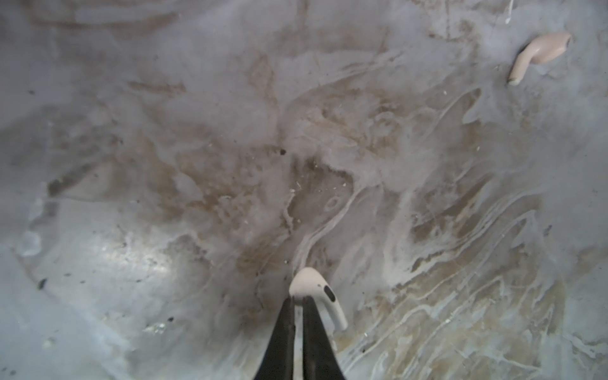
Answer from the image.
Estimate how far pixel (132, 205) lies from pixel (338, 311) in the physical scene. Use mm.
99 millimeters.
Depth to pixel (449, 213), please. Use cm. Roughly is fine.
13 centimeters.
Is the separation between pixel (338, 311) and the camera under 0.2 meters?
Yes.
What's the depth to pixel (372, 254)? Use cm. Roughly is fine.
12 centimeters.
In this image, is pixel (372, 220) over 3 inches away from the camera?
Yes.
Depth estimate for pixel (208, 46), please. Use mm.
83 millimeters.
